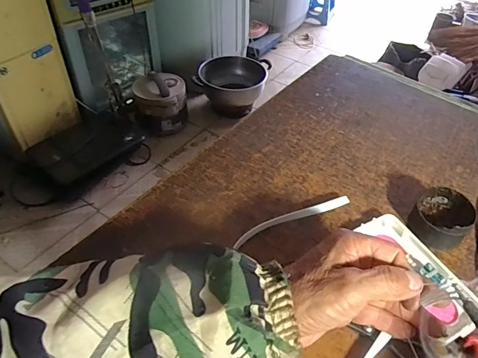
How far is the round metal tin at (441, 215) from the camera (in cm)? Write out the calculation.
Edges: (461, 193), (422, 242)
Actual size ~ 6.9 cm
Size in pixels = sqrt((461 - 422)**2 + (242 - 193)**2) = 63 px
Focal length ~ 370 px
Depth = focal length * actual size / size in pixels = 370 * 6.9 / 63 = 40.5 cm
